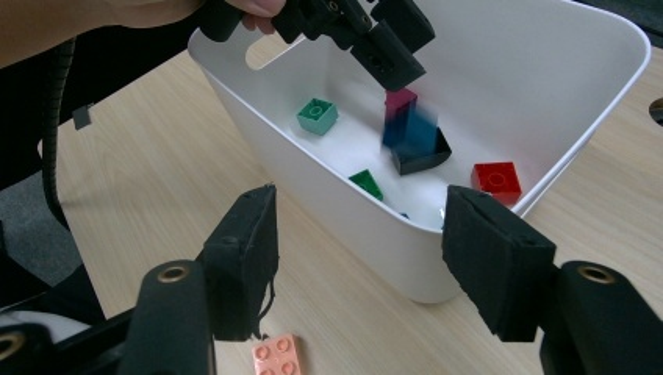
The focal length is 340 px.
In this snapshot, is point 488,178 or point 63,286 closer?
point 488,178

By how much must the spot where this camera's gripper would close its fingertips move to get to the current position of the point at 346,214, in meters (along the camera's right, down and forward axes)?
(0.001, 0.010, 0.097)

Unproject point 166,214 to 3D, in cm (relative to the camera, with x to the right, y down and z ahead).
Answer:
(-17.1, 2.9, 35.3)

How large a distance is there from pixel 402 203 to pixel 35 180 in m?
1.541

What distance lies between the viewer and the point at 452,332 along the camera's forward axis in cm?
25.2

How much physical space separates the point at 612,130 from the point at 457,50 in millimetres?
176

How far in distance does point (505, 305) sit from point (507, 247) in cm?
1.3

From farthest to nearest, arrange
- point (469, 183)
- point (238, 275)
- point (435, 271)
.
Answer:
point (469, 183)
point (435, 271)
point (238, 275)

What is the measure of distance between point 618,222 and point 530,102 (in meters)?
0.124

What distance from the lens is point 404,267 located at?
19.9 centimetres

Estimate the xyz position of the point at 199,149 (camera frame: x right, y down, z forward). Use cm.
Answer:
(-15.4, -4.5, 39.8)

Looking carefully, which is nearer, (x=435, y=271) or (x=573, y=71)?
(x=435, y=271)

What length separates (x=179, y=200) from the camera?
0.361m

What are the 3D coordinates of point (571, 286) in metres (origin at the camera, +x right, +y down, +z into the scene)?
(0.044, 0.018, 0.062)

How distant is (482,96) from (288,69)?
186mm

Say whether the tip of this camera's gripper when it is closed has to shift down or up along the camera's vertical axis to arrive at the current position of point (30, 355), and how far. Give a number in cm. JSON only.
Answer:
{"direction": "down", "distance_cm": 2.0}

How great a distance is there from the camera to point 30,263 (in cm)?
108.5

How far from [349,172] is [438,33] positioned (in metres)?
0.148

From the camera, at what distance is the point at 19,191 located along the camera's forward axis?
49.90 inches

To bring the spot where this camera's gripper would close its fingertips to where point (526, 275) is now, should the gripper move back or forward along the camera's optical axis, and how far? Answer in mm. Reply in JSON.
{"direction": "back", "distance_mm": 43}

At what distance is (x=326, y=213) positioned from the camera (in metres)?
0.257

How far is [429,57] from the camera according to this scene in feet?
1.039

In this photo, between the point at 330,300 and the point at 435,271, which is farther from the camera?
the point at 330,300

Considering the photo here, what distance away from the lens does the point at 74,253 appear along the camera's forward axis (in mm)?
1078

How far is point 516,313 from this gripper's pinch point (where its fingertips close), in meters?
0.055

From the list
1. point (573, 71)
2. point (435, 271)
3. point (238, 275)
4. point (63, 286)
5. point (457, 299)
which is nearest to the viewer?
point (238, 275)

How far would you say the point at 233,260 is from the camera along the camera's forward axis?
65mm
